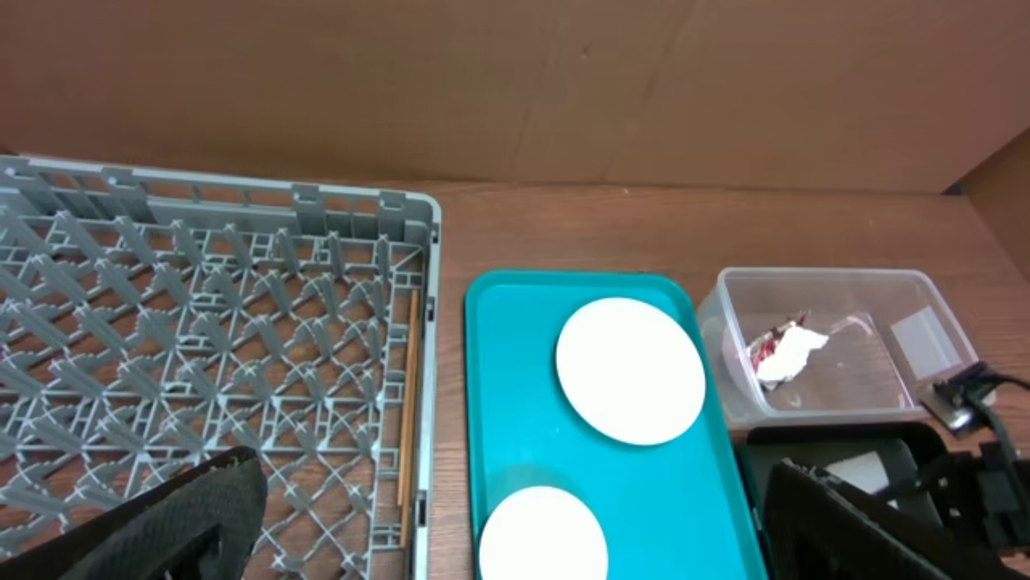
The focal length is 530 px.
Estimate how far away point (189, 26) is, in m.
0.506
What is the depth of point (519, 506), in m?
0.501
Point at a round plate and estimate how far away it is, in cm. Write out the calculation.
Position in the image: (631, 369)
Opposite edges: (630, 300), (630, 443)
Apparent size = 443 - 300 = 143 px
True size ~ 17.8 cm
Distance = focal length * true size / apparent size = 530 * 17.8 / 143 = 66.0 cm
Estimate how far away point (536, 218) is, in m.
0.741
